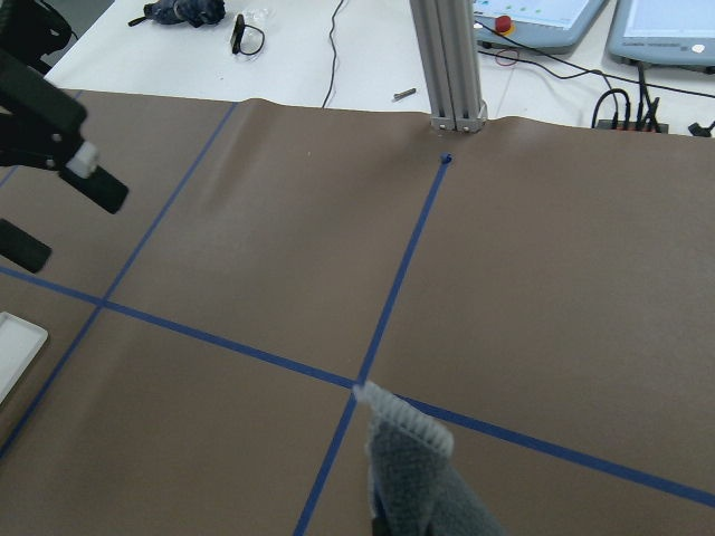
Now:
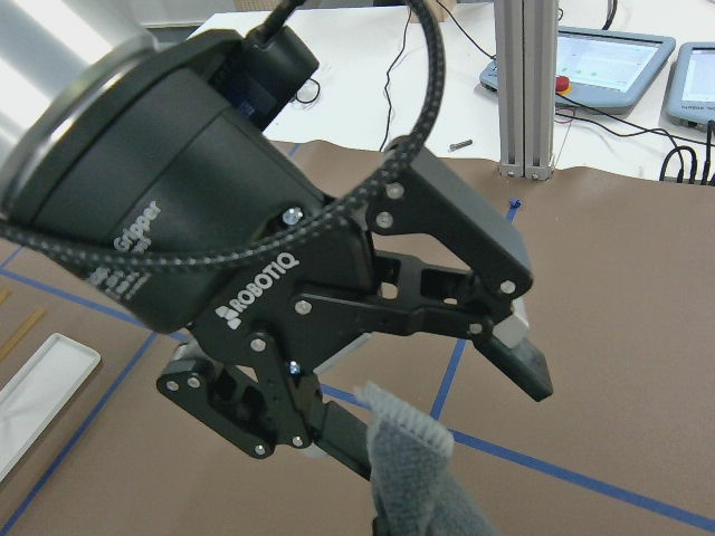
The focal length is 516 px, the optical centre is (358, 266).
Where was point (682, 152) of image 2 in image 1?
[616, 95]
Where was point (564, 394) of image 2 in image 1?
[483, 349]
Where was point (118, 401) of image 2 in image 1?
[67, 376]
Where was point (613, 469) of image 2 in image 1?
[523, 418]
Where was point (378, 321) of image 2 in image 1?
moved
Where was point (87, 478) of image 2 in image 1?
[41, 451]
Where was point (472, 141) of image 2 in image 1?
[415, 89]
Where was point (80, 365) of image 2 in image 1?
[29, 342]
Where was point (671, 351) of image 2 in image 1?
[585, 301]
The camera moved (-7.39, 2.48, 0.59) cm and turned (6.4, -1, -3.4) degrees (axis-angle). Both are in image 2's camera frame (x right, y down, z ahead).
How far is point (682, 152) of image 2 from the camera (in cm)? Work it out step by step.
In image 1: (616, 95)
Lens distortion: small
With the camera's turn undone = (616, 95) rotated by (-6.4, 1, 3.4) degrees = (628, 171)
Parallax in x = 628 - 682 = -54 px
Pixels from centre = 628 - 358 = 270 px
Depth = (focal length · move right - pixels from centre · move ahead) / parallax = (516 · (-7.39) - 270 · 0.59) / (-54) = (-3813.24 - 159.3) / (-54) = -3972.54 / (-54) = 73.6 cm
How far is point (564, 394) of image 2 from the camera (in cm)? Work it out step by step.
In image 1: (483, 349)
Lens distortion: small
With the camera's turn undone = (483, 349) rotated by (-6.4, 1, 3.4) degrees = (489, 418)
Parallax in x = 489 - 564 = -75 px
Pixels from centre = 489 - 358 = 131 px
Depth = (focal length · move right - pixels from centre · move ahead) / parallax = (516 · (-7.39) - 131 · 0.59) / (-75) = (-3813.24 - 77.29) / (-75) = -3890.53 / (-75) = 51.9 cm
